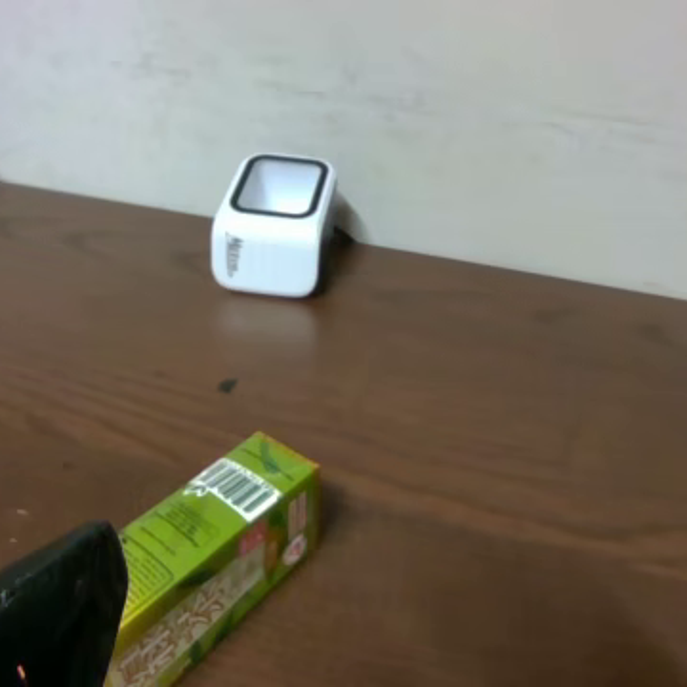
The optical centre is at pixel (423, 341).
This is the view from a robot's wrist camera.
How far and in which direction is the white barcode strip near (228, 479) from the gripper's fingertips? Give it as x, y, z in cm using camera axes x right, y forward, z up. Answer: (-7.8, 15.3, -2.1)
Position of the white scanner w.r.t. the fingertips, camera axes x right, y forward, z up, in cm. Answer: (-11.8, 39.1, 13.5)
